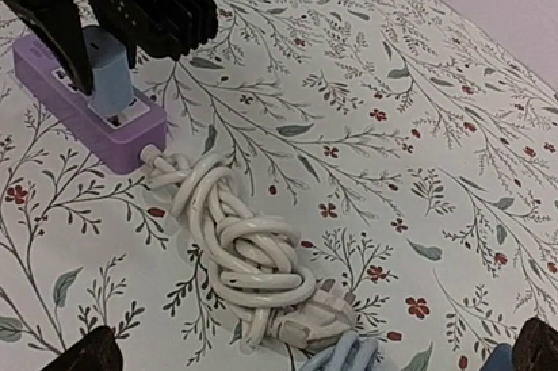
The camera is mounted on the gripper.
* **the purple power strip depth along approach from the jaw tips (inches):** 7
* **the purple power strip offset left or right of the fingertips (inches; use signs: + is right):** -5
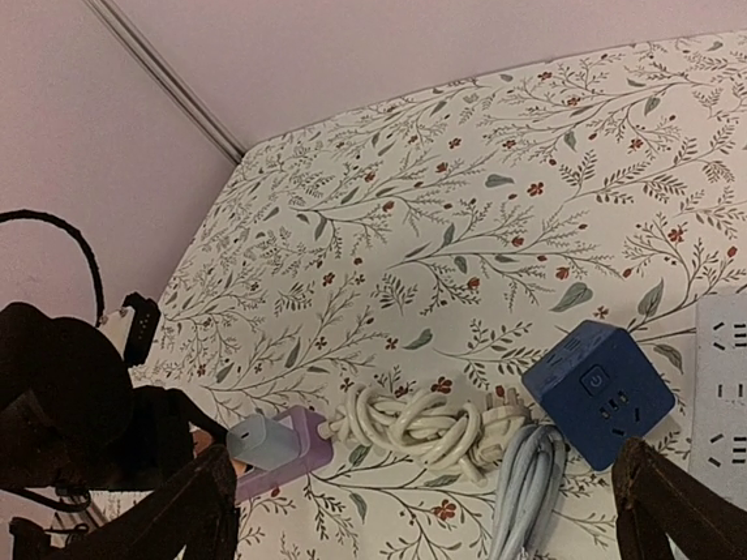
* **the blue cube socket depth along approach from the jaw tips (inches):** 4
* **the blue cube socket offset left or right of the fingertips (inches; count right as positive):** +3
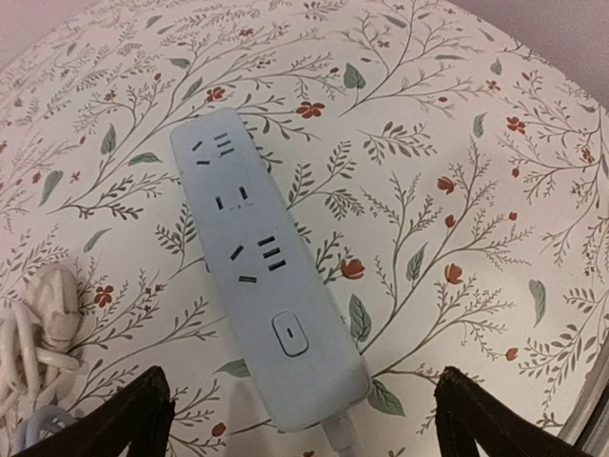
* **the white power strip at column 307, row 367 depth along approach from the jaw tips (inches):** 1
